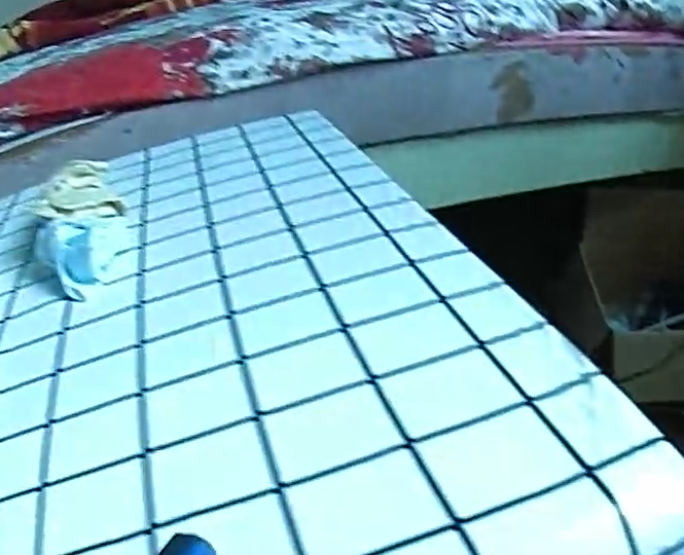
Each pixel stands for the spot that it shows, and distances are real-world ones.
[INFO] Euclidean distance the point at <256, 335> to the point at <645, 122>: 755 millimeters
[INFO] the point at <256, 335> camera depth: 276 millimeters
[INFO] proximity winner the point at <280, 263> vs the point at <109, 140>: the point at <280, 263>
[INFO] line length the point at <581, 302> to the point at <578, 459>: 750 millimeters
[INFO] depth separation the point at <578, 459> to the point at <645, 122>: 632 millimeters
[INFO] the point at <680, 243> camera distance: 938 millimeters
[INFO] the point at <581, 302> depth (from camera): 878 millimeters
